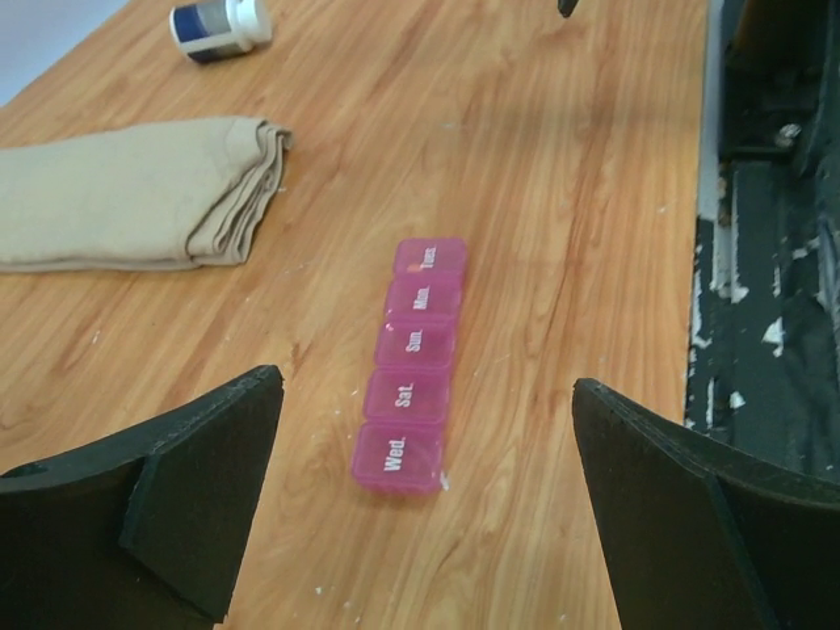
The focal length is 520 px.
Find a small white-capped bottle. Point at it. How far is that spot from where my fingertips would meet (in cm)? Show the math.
Where the fingertips would meet: pixel (425, 383), depth ≈ 14.9 cm
Small white-capped bottle: pixel (214, 29), depth ≈ 49.5 cm
Ahead = object depth − fingertip depth = 49.5 − 14.9 = 34.6 cm
Right of the fingertips ≈ -20.8 cm
Down from the fingertips ≈ -30.2 cm
Straight-line distance = √(ahead² + right² + down²) = √(34.6² + (-20.8)² + (-30.2)²) = 50.4 cm
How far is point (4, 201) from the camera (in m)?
0.41
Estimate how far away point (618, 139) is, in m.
0.35
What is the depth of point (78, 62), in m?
0.60
